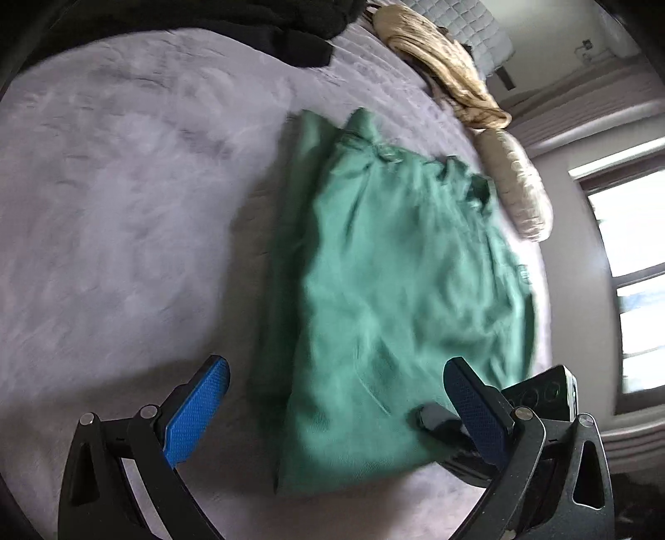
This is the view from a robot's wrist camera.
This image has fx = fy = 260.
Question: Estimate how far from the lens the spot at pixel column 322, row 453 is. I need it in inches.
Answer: 4.5 inches

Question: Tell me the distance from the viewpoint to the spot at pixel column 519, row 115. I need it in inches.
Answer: 47.3 inches

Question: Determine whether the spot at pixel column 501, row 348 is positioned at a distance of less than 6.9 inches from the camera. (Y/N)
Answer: N

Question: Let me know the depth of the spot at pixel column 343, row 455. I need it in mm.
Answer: 119 millimetres

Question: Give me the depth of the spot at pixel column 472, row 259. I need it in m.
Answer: 0.279 metres

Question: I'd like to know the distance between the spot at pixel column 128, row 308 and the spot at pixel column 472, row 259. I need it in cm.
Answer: 32.8 centimetres

